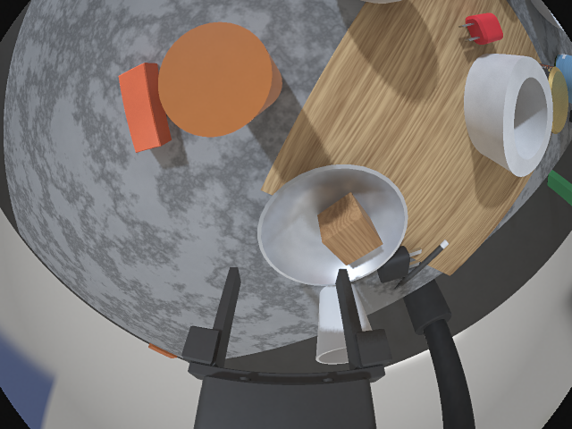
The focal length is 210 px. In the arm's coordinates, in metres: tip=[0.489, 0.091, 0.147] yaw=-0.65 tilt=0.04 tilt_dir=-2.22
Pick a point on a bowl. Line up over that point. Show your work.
Bowl: pixel (299, 229)
Going straight down, the gripper lands at: (289, 219)
Gap right in the picture ~ 0.010 m
Gap up in the picture ~ -0.012 m
Picture right, in the arm's axes = (cos(yaw), sin(yaw)) = (cos(-0.65), sin(-0.65)) = (0.796, -0.605)
Picture up, in the arm's axes = (-sin(yaw), cos(yaw)) = (0.605, 0.796)
Move = gap right * picture right + gap up * picture up = 0.010 * (0.796, -0.605) + (-0.012) * (0.605, 0.796) = (0.001, -0.016) m
Target = tip + move = (0.489, 0.091) + (0.001, -0.016) = (0.490, 0.075) m
Length of the move = sqrt(0.001**2 + (-0.016)**2) = 0.016 m
Already lined up (within 0.02 m)? 0.016 < 0.02, so yes
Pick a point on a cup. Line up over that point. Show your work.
Cup: pixel (334, 327)
Going straight down, the gripper lands at: (289, 219)
Gap right in the picture ~ 0.049 m
Gap up in the picture ~ -0.097 m
Picture right, in the arm's axes = (cos(yaw), sin(yaw)) = (cos(-0.65), sin(-0.65)) = (0.796, -0.605)
Picture up, in the arm's axes = (-sin(yaw), cos(yaw)) = (0.605, 0.796)
Move = gap right * picture right + gap up * picture up = 0.049 * (0.796, -0.605) + (-0.097) * (0.605, 0.796) = (-0.020, -0.107) m
Target = tip + move = (0.489, 0.091) + (-0.020, -0.107) = (0.469, -0.016) m
Length of the move = sqrt((-0.020)**2 + (-0.107)**2) = 0.109 m
Already lined up (within 0.02 m)? 0.109 >= 0.02, so no
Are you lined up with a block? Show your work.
Block: pixel (348, 230)
Going straight down, the gripper lands at: (289, 219)
Gap right in the picture ~ 0.043 m
Gap up in the picture ~ 0.016 m (measured parallel to the ground, though from here the point appears below the landing spot)
Picture right, in the arm's axes = (cos(yaw), sin(yaw)) = (cos(-0.65), sin(-0.65)) = (0.796, -0.605)
Picture up, in the arm's axes = (-sin(yaw), cos(yaw)) = (0.605, 0.796)
Move = gap right * picture right + gap up * picture up = 0.043 * (0.796, -0.605) + 0.016 * (0.605, 0.796) = (0.044, -0.013) m
Target = tip + move = (0.489, 0.091) + (0.044, -0.013) = (0.533, 0.078) m
Length of the move = sqrt(0.044**2 + (-0.013)**2) = 0.046 m
Lined up (within 0.02 m)? 0.046 >= 0.02, so no
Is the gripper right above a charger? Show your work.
Charger: pixel (398, 264)
Going straight down, the gripper lands at: (289, 219)
Gap right in the picture ~ 0.117 m
Gap up in the picture ~ -0.046 m
Picture right, in the arm's axes = (cos(yaw), sin(yaw)) = (cos(-0.65), sin(-0.65)) = (0.796, -0.605)
Picture up, in the arm's axes = (-sin(yaw), cos(yaw)) = (0.605, 0.796)
Move = gap right * picture right + gap up * picture up = 0.117 * (0.796, -0.605) + (-0.046) * (0.605, 0.796) = (0.065, -0.107) m
Target = tip + move = (0.489, 0.091) + (0.065, -0.107) = (0.554, -0.016) m
Length of the move = sqrt(0.065**2 + (-0.107)**2) = 0.125 m
Lined up (within 0.02 m)? 0.125 >= 0.02, so no
